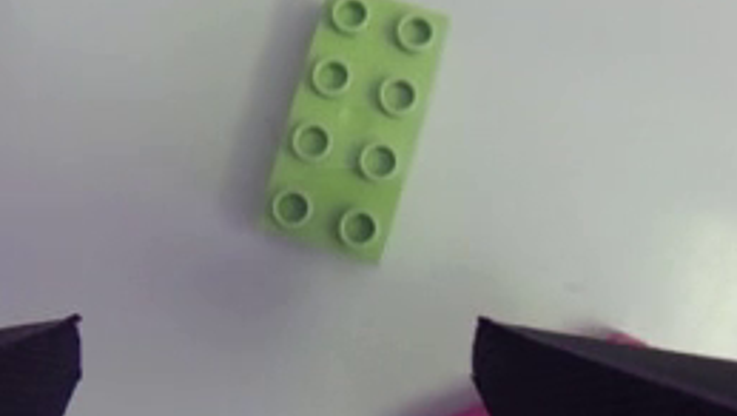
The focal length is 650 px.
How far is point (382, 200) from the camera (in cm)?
14.9
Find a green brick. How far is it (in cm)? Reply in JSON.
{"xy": [377, 44], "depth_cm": 15.2}
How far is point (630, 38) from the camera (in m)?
0.163
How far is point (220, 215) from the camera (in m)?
0.172
